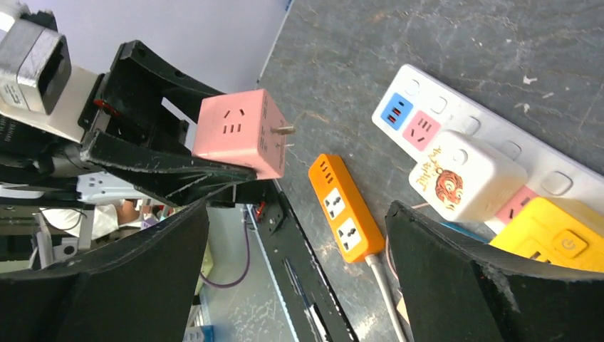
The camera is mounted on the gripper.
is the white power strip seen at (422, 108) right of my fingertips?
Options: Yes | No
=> Yes
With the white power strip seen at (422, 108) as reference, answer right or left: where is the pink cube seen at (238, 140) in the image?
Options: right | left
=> left
